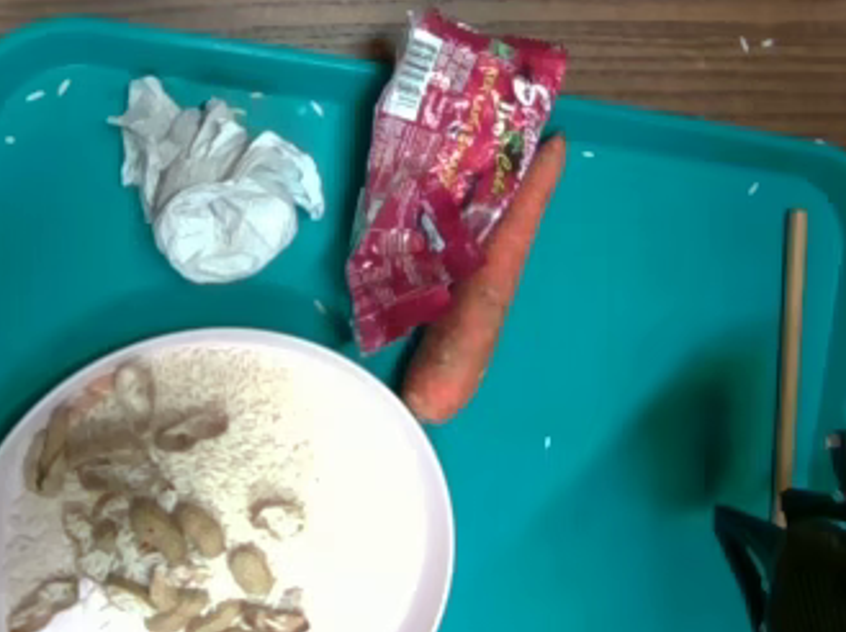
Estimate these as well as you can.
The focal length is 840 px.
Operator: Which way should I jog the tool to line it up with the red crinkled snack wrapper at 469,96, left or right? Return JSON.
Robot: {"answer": "right"}
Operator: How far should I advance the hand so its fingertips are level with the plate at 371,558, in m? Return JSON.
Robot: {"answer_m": 0.182}
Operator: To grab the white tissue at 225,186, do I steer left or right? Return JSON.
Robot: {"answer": "left"}
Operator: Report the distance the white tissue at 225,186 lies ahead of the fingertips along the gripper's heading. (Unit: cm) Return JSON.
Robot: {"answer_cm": 20.8}
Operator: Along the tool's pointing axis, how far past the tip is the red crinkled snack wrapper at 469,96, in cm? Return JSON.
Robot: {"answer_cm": 24.1}
